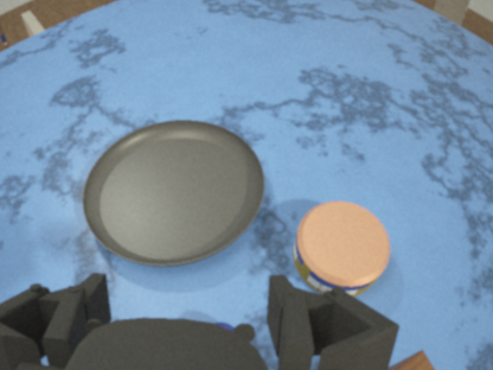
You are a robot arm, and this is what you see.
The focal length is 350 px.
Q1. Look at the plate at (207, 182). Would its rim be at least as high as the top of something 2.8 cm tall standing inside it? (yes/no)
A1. no

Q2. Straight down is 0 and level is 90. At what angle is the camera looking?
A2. approx. 39 deg

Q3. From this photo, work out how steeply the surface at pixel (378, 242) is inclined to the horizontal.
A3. approx. 0 deg

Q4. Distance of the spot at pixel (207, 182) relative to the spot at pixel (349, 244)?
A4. approx. 15.8 cm

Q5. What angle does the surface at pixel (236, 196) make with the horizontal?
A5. approx. 0 deg

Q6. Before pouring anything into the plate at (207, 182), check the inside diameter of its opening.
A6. approx. 18.4 cm

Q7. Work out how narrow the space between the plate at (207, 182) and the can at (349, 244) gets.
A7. approx. 4.0 cm

